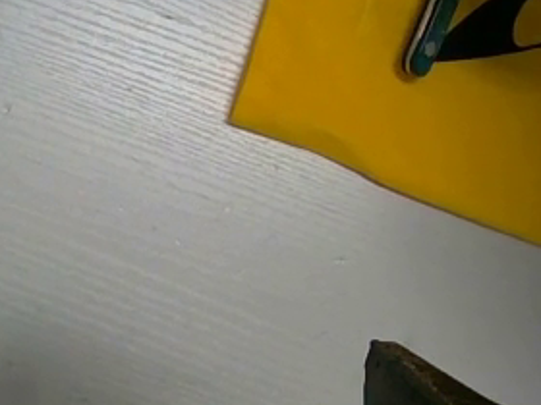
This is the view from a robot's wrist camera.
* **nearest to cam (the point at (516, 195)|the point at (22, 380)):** The point at (22, 380).
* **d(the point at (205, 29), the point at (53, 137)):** 7.6 cm.
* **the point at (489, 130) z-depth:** 34.5 cm.
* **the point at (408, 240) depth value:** 33.9 cm.
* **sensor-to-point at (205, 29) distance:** 31.6 cm.
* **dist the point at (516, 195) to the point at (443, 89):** 5.8 cm.
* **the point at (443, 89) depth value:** 34.0 cm.
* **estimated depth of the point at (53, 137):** 30.2 cm.
